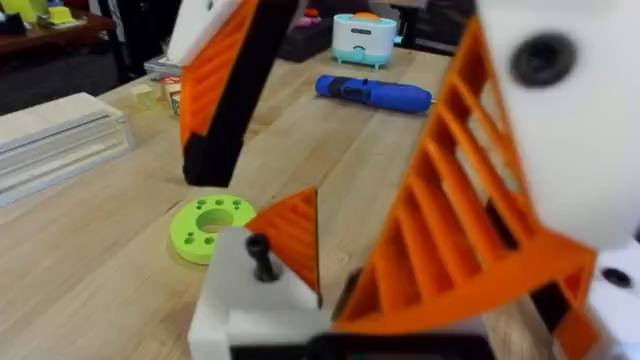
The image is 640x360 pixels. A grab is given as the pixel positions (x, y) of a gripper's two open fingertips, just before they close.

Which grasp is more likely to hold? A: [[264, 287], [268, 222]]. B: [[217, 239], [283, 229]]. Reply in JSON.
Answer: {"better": "A", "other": "slips"}

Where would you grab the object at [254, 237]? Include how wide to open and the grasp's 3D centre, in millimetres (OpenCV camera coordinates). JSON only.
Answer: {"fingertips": [[213, 267], [285, 251]], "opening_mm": 27, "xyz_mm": [-24, 28, 134]}

